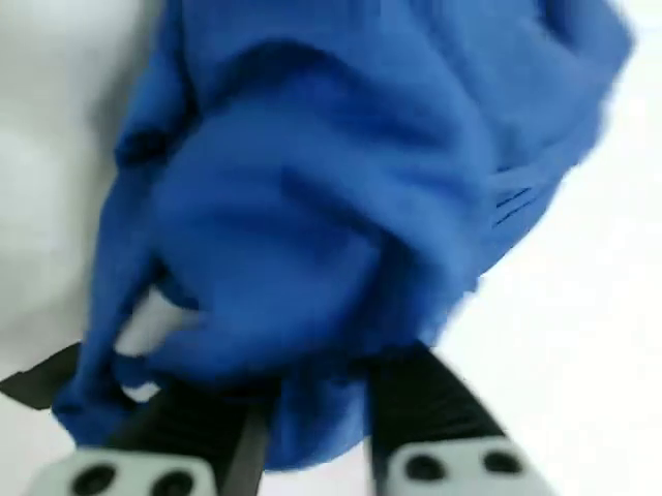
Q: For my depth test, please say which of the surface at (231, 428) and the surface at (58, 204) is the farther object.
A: the surface at (58, 204)
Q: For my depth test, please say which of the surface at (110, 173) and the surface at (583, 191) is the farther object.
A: the surface at (583, 191)
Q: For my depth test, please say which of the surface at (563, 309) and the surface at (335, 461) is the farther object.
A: the surface at (335, 461)
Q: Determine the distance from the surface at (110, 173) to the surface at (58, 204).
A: 0.015 m
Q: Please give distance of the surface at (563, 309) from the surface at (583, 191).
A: 0.047 m
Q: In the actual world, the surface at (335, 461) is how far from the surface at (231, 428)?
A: 0.139 m
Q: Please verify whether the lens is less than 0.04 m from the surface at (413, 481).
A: nope
